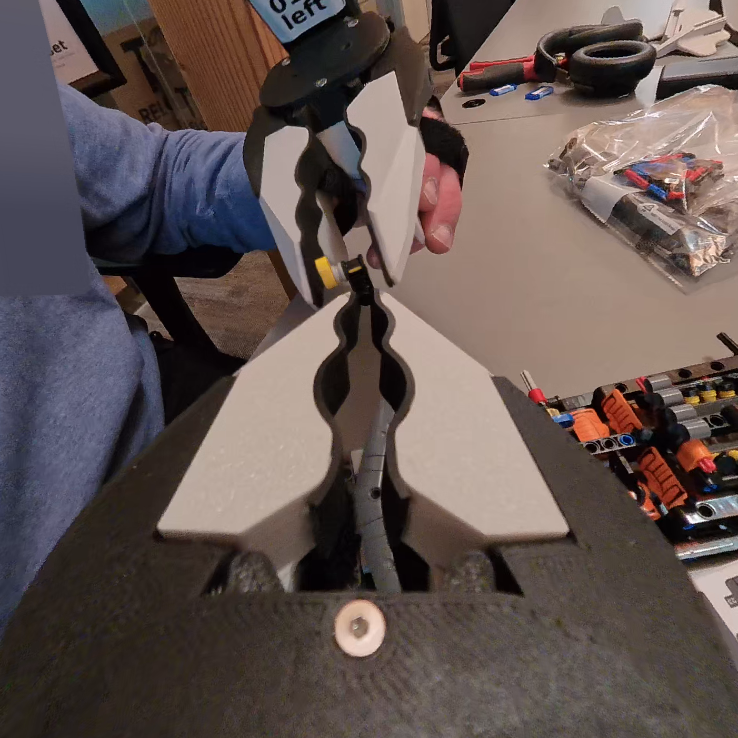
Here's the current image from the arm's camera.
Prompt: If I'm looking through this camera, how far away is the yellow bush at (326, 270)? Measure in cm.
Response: 14.7 centimeters

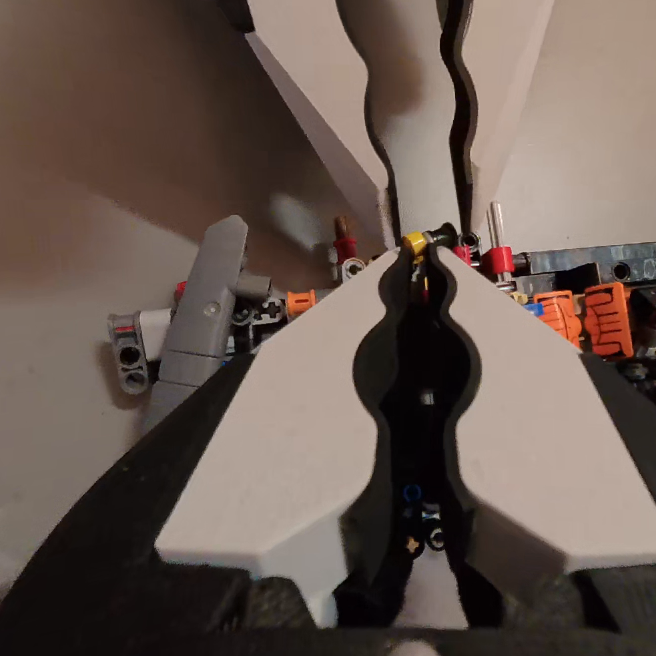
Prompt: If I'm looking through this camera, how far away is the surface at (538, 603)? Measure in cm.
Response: 5.6 centimeters

